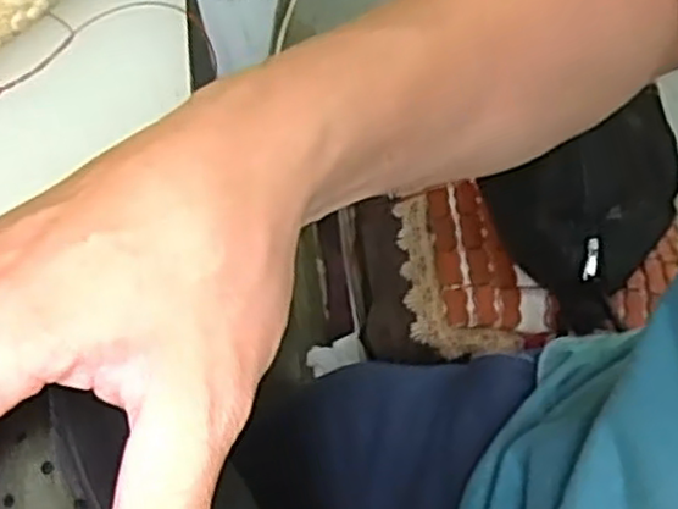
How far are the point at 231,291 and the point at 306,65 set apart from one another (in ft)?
0.258

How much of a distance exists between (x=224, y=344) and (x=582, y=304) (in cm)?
46.0

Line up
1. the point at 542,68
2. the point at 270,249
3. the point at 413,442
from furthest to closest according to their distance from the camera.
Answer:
the point at 413,442 > the point at 542,68 > the point at 270,249

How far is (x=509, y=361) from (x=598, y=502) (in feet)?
0.564

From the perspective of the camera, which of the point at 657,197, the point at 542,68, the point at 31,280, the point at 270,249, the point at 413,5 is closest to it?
the point at 31,280

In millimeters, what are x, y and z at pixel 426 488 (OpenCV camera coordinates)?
(46, 127, 467)

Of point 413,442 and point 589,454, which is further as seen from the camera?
point 413,442

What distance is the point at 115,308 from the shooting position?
0.194 meters

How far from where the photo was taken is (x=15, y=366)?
7.37 inches

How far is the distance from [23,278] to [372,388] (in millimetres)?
363

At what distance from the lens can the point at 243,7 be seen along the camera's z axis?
497 millimetres

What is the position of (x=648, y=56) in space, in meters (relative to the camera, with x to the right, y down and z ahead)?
(0.120, -0.077, 0.370)

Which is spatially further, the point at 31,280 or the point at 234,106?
the point at 234,106

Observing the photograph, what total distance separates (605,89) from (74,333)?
251mm

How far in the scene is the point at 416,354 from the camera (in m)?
0.641

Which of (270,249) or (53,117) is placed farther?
(53,117)

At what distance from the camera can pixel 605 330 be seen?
641mm

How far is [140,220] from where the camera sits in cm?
20.4

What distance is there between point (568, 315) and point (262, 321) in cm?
46.0

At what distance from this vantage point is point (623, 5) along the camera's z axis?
343mm

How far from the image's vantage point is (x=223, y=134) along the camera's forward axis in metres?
0.225

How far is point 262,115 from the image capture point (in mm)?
232

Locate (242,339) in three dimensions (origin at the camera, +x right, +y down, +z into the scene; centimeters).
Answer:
(-2.4, 2.1, 21.0)
